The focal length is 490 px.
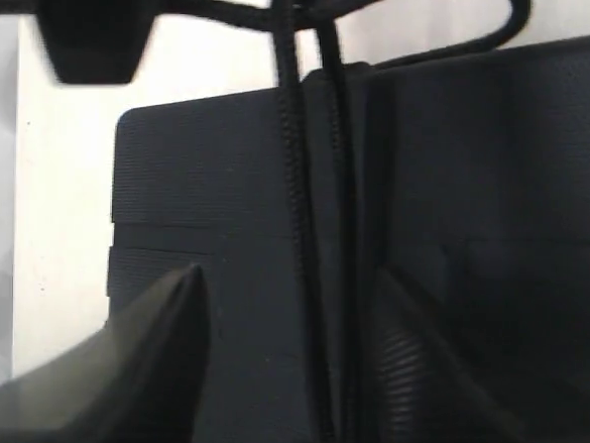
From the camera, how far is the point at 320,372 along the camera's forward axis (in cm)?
18.0

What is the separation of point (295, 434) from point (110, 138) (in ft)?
0.836

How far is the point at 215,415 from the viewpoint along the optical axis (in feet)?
0.729

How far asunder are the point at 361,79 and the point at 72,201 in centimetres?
28.3

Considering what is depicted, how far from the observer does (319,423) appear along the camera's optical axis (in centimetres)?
18.4

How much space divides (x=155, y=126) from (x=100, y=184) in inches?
5.61

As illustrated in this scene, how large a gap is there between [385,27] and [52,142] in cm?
29.0

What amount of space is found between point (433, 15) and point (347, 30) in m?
0.045

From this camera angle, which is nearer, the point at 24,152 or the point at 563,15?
the point at 563,15

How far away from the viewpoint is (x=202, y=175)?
227 millimetres

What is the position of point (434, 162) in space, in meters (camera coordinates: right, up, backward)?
(0.047, 0.020, -0.168)

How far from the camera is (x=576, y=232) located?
145 mm

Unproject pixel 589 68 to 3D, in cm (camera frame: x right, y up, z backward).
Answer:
(8.4, 4.4, -14.2)

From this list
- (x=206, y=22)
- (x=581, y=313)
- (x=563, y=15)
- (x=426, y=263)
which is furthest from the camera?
(x=206, y=22)

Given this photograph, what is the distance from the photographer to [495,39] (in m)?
0.211

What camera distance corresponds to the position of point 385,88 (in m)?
0.178

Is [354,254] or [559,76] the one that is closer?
[559,76]

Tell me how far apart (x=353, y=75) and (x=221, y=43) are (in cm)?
14.5

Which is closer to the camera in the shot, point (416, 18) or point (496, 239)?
point (496, 239)

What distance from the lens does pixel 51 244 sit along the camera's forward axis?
39.6 cm

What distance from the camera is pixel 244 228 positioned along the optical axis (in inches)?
8.36

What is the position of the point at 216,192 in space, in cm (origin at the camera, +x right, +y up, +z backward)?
(-3.5, 1.3, -22.1)

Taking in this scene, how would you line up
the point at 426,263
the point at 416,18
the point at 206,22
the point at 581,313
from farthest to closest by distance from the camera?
the point at 206,22 > the point at 416,18 > the point at 426,263 > the point at 581,313
